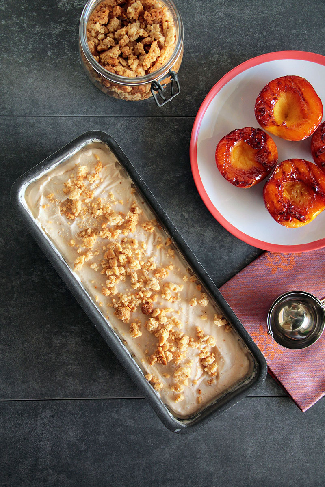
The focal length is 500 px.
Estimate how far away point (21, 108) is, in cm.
53.3
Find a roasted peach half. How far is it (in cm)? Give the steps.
Location: (246, 156)
Edges: (219, 170), (274, 143)
Size in the image = sqrt((274 - 219)**2 + (170 - 143)**2) = 61 px
Physical size ~ 6.0 cm
Depth = focal length * physical size / size in the image = 500 * 6.0 / 61 = 49.2 cm
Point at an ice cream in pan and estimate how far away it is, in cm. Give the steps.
Location: (138, 279)
Edges: (60, 164), (217, 396)
Size in the image = sqrt((217 - 60)**2 + (396 - 164)**2) = 280 px
Physical size ~ 27.6 cm
Depth = focal length * physical size / size in the image = 500 * 27.6 / 280 = 49.3 cm
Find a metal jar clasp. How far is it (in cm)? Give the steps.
Location: (161, 87)
Edges: (154, 100), (177, 76)
Size in the image = sqrt((177 - 154)**2 + (100 - 76)**2) = 33 px
Physical size ~ 3.2 cm
Depth = focal length * physical size / size in the image = 500 * 3.2 / 33 = 48.5 cm
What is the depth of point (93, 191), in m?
0.486
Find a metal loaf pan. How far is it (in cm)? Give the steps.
Location: (95, 311)
Edges: (46, 160), (224, 408)
Size in the image = sqrt((224 - 46)**2 + (408 - 160)**2) = 305 px
Physical size ~ 29.4 cm
Depth = focal length * physical size / size in the image = 500 * 29.4 / 305 = 48.2 cm
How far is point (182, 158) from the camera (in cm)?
53.4
